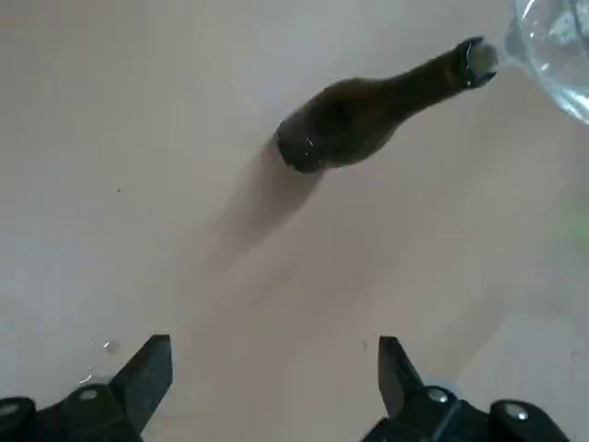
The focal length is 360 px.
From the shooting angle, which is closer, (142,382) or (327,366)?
(142,382)

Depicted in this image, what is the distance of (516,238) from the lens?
630 mm

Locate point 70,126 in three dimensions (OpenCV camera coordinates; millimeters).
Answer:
(-254, -112, 398)

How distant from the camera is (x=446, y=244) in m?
0.579

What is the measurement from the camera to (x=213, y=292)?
0.458 metres

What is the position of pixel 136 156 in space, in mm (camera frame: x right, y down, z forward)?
(-189, -83, 422)

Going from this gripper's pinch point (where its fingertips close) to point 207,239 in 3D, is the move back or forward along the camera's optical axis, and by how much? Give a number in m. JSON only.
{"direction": "forward", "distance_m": 0.297}

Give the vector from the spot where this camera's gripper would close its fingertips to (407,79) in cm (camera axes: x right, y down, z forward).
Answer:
(9.0, -15.8, 10.5)

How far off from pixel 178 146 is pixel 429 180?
0.377 metres

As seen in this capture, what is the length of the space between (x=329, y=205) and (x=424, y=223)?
0.168 m

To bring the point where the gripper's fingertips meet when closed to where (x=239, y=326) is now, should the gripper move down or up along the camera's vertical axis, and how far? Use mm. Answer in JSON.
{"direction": "down", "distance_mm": 82}

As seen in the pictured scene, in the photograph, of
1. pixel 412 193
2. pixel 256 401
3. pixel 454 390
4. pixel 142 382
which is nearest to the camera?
pixel 142 382

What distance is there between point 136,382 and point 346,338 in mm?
448

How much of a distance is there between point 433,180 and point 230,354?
399mm

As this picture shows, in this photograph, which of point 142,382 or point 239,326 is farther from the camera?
point 239,326

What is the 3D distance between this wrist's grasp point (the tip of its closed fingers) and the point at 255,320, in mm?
334

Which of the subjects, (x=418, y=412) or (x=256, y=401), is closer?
(x=418, y=412)

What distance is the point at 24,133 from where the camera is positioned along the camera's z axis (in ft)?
1.259

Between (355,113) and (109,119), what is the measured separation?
28.6 cm

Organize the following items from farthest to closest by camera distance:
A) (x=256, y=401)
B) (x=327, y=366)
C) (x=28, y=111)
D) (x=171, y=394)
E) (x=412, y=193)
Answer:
(x=412, y=193), (x=327, y=366), (x=256, y=401), (x=171, y=394), (x=28, y=111)

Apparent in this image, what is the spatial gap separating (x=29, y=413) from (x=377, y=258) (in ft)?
1.587

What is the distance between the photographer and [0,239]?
0.381 metres

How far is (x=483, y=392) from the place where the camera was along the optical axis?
2.033 feet

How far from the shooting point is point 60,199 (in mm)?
397

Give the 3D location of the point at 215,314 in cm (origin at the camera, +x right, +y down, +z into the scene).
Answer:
(-10.3, 11.4, 46.0)

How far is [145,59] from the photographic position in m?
0.421

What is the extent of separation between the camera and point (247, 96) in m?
0.462
